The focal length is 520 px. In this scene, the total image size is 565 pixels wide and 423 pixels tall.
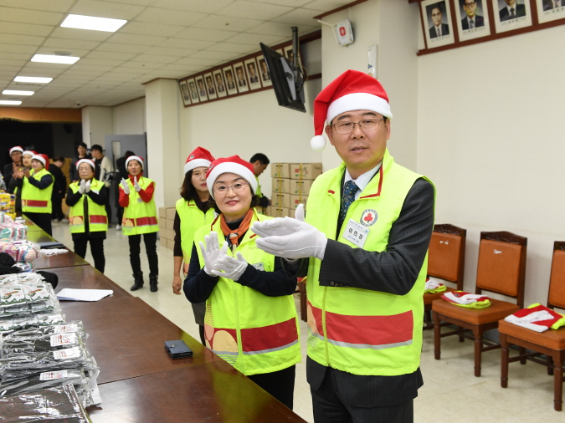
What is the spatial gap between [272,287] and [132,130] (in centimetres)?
1145

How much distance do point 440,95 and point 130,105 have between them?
956cm

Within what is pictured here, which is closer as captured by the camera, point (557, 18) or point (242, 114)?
point (557, 18)

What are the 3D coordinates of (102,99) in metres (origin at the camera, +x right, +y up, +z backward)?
(-4.27, 2.66, -12.38)

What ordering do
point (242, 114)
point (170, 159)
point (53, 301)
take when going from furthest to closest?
point (170, 159) → point (242, 114) → point (53, 301)

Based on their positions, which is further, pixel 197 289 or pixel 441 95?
pixel 441 95

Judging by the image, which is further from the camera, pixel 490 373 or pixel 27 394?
pixel 490 373

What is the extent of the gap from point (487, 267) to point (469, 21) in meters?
1.98

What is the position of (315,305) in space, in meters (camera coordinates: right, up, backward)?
(0.10, -0.28, -1.51)

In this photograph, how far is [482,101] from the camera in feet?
13.4

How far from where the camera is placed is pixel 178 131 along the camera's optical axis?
31.4ft

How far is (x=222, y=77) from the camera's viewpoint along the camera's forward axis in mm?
8107

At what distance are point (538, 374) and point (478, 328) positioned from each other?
0.56 metres

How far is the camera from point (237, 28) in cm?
574

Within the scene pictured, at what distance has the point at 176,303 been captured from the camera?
5.32m

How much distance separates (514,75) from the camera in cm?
383

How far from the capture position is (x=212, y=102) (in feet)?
28.3

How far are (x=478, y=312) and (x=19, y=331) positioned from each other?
9.12ft

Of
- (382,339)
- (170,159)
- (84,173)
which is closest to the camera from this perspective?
(382,339)

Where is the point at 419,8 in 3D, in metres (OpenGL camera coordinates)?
(1.24, 1.83, -4.64)

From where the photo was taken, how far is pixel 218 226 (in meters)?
2.08

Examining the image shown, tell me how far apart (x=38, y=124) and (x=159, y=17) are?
1353 cm

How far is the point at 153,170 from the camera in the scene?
980 cm
